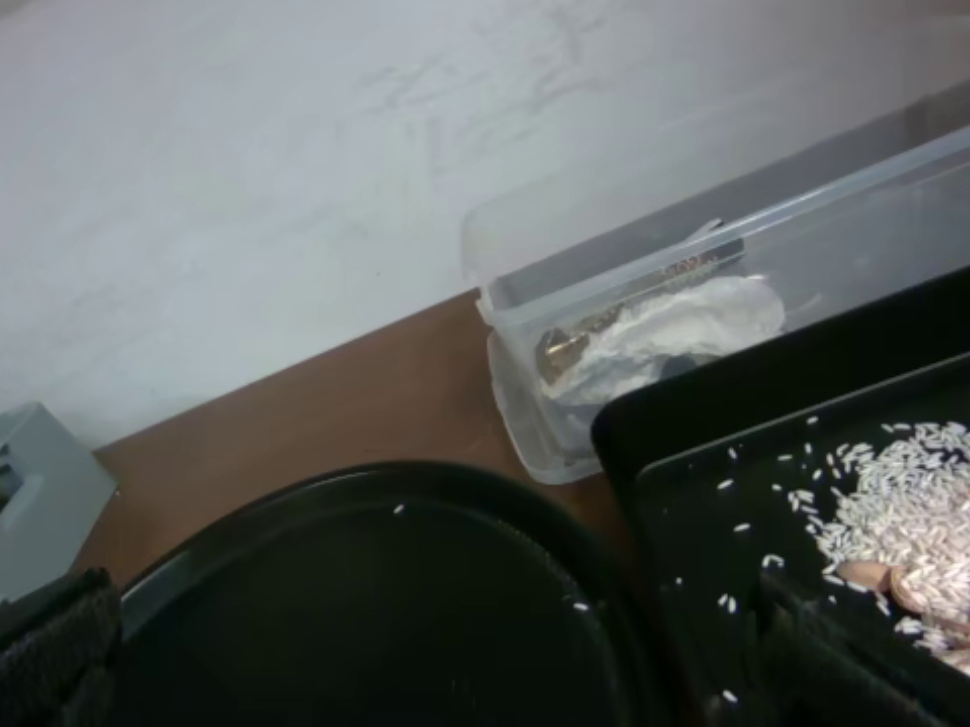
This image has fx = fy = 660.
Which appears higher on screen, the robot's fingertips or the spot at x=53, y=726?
The robot's fingertips are higher in the frame.
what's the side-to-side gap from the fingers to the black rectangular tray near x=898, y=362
Should be 0.226 metres right.
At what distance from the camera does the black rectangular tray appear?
0.313 metres from the camera.
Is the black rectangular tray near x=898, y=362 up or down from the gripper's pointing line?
You'd move down.
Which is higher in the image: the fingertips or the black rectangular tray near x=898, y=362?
The black rectangular tray near x=898, y=362 is higher in the image.
